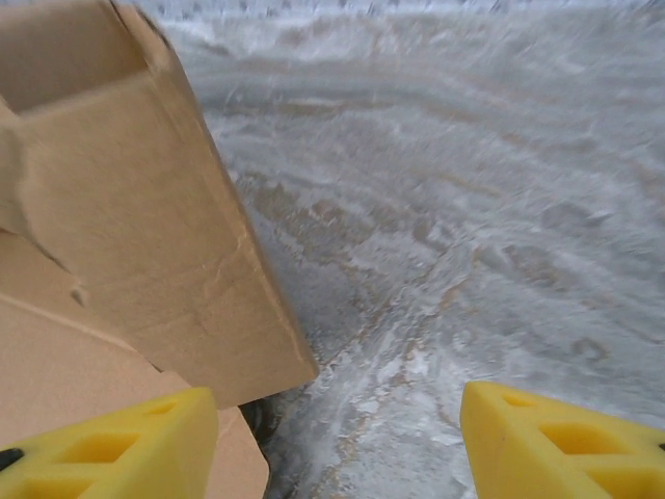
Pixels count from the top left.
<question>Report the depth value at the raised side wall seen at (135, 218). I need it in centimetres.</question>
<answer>10.8</answer>
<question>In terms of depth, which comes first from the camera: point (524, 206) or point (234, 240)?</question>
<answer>point (234, 240)</answer>
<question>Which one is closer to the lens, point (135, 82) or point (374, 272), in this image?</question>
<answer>point (135, 82)</answer>
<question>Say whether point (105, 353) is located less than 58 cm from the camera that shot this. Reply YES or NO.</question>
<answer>YES</answer>
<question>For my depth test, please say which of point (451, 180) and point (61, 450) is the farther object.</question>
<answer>point (451, 180)</answer>
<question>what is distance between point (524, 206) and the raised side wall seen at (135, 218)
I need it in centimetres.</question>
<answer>22.4</answer>
